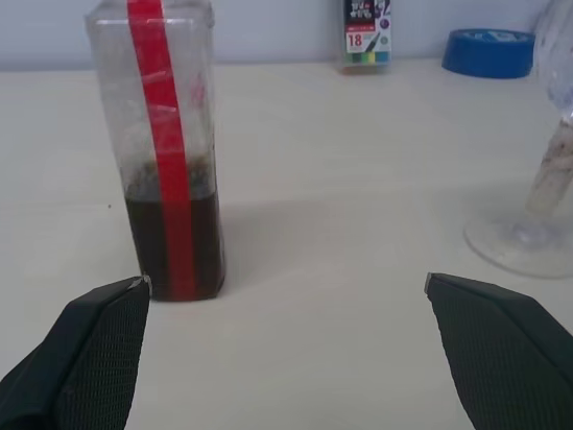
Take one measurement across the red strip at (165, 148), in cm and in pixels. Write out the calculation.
True span ~ 1.1 cm
Opposite edges: (156, 150), (183, 146)
Span in pixels = sqrt((183 - 156)**2 + (150 - 146)**2) = 27 px
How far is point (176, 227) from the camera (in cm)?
18.8
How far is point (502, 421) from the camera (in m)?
0.073
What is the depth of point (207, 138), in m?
0.171
